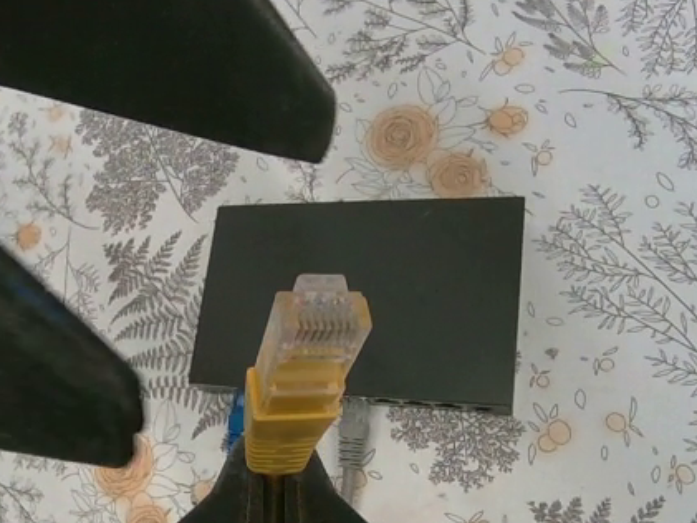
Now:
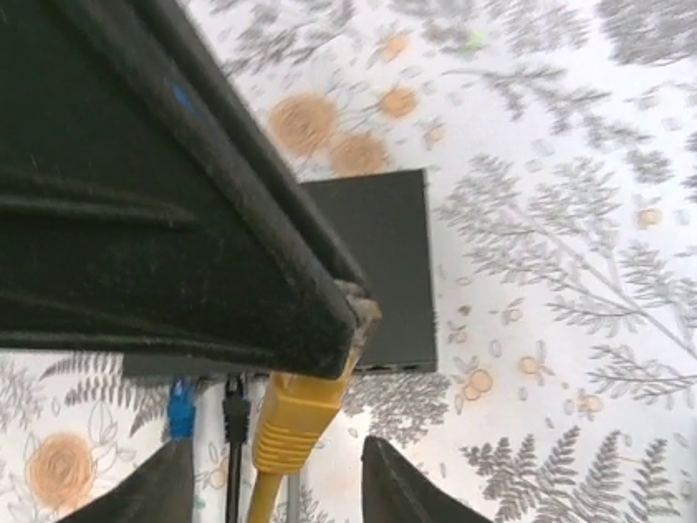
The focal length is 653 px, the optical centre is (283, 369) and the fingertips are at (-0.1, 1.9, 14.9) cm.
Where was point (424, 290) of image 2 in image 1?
[509, 326]
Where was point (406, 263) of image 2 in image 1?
[492, 296]
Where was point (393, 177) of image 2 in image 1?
[490, 202]
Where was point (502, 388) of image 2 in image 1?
[582, 443]
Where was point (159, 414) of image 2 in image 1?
[222, 421]
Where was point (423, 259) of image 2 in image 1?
[511, 292]
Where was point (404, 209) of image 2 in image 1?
[498, 236]
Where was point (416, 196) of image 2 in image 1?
[514, 223]
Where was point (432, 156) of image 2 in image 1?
[538, 181]
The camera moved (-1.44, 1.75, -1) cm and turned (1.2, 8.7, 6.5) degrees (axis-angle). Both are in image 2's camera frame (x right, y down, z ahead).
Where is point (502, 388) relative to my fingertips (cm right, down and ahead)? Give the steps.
Match in image 1: (582, 443)
Lens distortion: small
Corrected for the turn = (582, 443) rotated by (-1.2, -8.7, -6.5) degrees = (476, 425)
Parallax in y = 425 - 388 = 37 px
Pixels from centre = 425 - 369 = 56 px
Depth = (focal length * move down - pixels from centre * move ahead) / parallax = (653 * 1.75 - 56 * (-1)) / 37 = (1142.75 - (-56)) / 37 = 1198.75 / 37 = 32.4 cm
Right of the camera = (x - centre x) * depth / focal length = (502 - 283) * 32.4 / 653 = 10.9 cm
Down from the camera = (y - centre y) * depth / focal length = (388 - 369) * 32.4 / 653 = 0.9 cm
Offset = (right, down, depth) - fingertips = (10.9, 0.9, 32.4) - (-0.1, 1.9, 14.9) = (11.0, -1.0, 17.5) cm
Between the fingers? no
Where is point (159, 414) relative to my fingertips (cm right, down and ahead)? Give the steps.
Match in image 1: (222, 421)
Lens distortion: small
Corrected for the turn = (222, 421) rotated by (-1.2, -8.7, -6.5) degrees = (127, 449)
Parallax in y = 449 - 414 = 35 px
Pixels from centre = 449 - 369 = 80 px
Depth = (focal length * move down - pixels from centre * move ahead) / parallax = (653 * 1.75 - 80 * (-1)) / 35 = (1142.75 - (-80)) / 35 = 1222.75 / 35 = 34.9 cm
Right of the camera = (x - centre x) * depth / focal length = (159 - 283) * 34.9 / 653 = -6.6 cm
Down from the camera = (y - centre y) * depth / focal length = (414 - 369) * 34.9 / 653 = 2.4 cm
Offset = (right, down, depth) - fingertips = (-6.6, 2.4, 34.9) - (-0.1, 1.9, 14.9) = (-6.5, 0.5, 20.0) cm
Between the fingers? no
